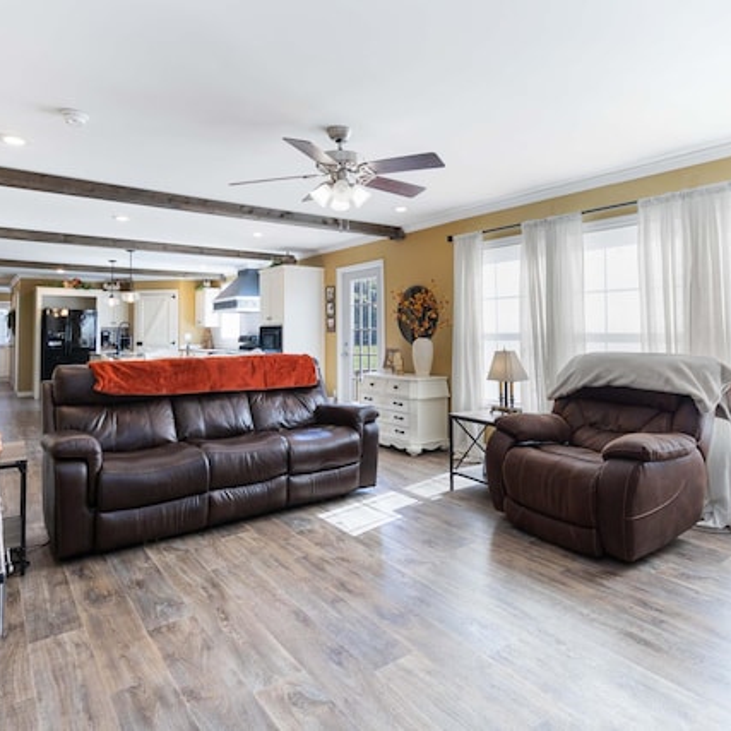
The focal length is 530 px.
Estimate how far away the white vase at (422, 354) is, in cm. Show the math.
Endpoints: (422, 337), (422, 376)
Real size ≈ 41.9 cm
Size in the image = 376 − 337 = 39 px
Distance = focal length × real size ÷ size in the image = 530 × 41.9 ÷ 39 = 569.4 cm
